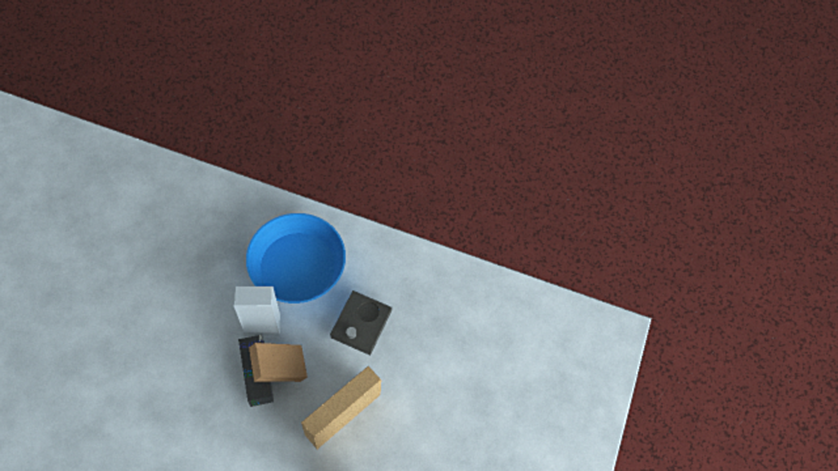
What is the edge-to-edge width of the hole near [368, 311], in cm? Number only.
3.1
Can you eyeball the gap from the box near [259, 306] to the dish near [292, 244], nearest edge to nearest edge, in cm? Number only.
0.6
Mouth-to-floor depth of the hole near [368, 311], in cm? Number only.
0.5
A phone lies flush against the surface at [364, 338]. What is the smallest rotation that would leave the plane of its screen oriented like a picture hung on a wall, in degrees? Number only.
90
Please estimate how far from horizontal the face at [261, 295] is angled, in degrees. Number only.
0
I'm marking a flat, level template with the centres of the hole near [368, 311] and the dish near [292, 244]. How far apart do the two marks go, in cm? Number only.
12.8
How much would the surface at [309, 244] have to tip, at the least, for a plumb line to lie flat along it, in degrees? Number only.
90
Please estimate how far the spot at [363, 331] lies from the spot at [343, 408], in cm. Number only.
13.9
